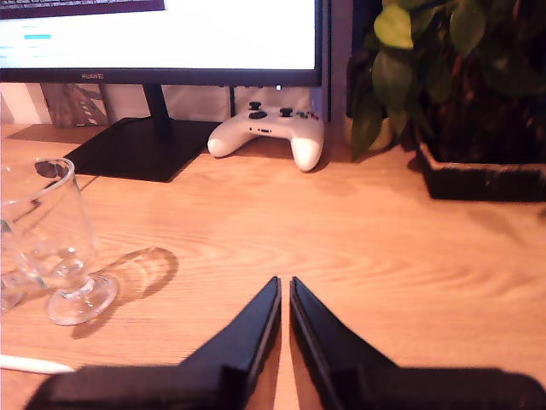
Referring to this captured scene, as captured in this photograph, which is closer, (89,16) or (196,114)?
(89,16)

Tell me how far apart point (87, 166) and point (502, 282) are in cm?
49.2

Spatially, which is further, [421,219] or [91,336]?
[421,219]

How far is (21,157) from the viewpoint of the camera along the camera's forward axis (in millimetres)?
567

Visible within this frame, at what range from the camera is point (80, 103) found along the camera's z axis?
0.65 m

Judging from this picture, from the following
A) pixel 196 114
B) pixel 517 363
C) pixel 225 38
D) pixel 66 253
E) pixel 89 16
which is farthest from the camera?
pixel 196 114

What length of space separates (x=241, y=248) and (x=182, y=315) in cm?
8.5

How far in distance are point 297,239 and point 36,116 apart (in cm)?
58.7

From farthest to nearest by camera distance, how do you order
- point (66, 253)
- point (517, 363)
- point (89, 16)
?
point (89, 16), point (66, 253), point (517, 363)

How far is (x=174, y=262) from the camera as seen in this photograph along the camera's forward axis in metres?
0.35

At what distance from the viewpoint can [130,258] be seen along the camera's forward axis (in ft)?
1.17

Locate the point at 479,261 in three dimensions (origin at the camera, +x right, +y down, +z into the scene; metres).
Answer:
(0.165, 0.047, 0.319)

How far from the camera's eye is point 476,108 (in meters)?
0.41

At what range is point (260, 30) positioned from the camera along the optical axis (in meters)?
0.39

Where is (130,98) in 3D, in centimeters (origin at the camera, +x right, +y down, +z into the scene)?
(-24.4, -17.7, 64.8)

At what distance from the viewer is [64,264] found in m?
0.27

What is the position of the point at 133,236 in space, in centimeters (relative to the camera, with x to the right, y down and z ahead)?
(-14.3, 3.1, 38.6)

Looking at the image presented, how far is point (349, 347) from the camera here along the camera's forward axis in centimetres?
8.5

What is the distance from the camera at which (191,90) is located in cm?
60.0

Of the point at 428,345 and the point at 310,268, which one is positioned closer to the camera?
the point at 428,345

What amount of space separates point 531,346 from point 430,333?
61 millimetres

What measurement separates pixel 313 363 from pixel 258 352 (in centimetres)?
1.3

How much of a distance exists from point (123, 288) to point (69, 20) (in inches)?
12.80
